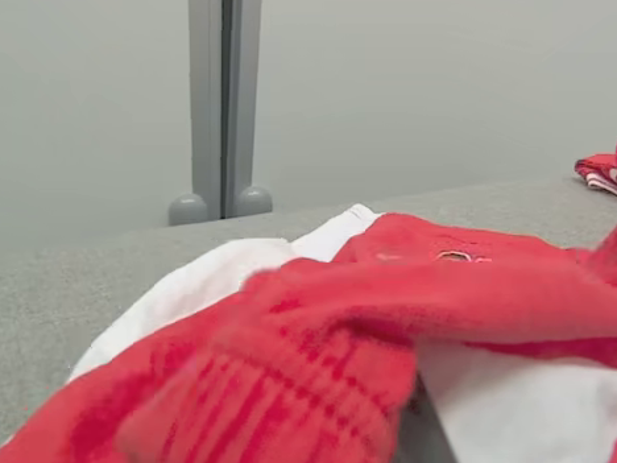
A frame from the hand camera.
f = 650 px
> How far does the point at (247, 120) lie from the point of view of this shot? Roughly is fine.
Maybe 66 centimeters.
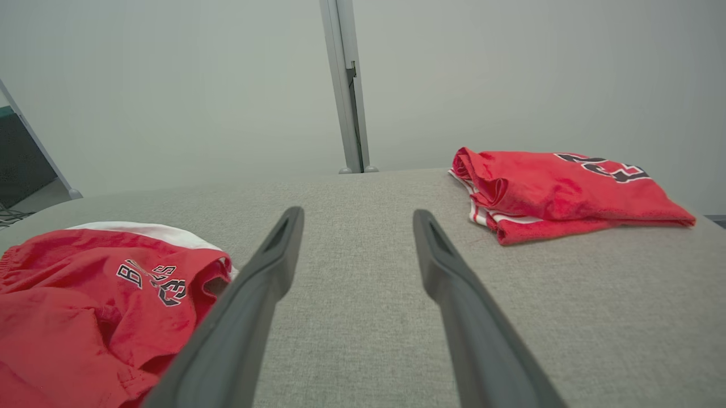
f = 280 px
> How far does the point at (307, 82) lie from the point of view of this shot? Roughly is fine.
Maybe 65 centimeters.
